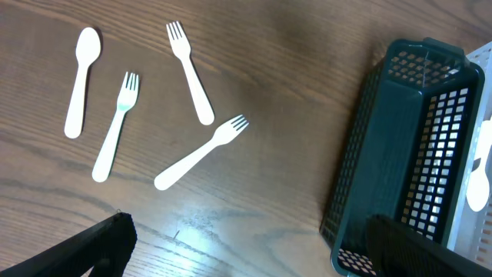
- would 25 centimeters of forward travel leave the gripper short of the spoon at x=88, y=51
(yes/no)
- yes
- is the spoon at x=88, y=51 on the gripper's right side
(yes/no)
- no
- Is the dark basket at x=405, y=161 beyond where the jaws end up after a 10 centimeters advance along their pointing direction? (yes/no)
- yes
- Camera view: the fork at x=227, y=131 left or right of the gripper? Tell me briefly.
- Left, judging by the image.
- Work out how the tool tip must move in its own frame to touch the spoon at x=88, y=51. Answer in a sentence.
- Go 23.6 centimeters to the left, 2.8 centimeters up and 31.2 centimeters forward.
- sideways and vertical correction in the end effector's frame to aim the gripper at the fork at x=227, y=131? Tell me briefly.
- Go 2.9 centimeters to the left and 7.9 centimeters down.
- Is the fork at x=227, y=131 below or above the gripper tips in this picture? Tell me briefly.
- In the picture, the fork at x=227, y=131 is above the gripper tips.
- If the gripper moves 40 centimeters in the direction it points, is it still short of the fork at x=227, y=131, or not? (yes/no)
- no
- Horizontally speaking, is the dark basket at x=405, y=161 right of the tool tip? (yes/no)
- yes
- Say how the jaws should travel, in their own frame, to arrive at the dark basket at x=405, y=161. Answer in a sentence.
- Shift 24.3 centimeters to the right, 12.8 centimeters down and 25.7 centimeters forward.
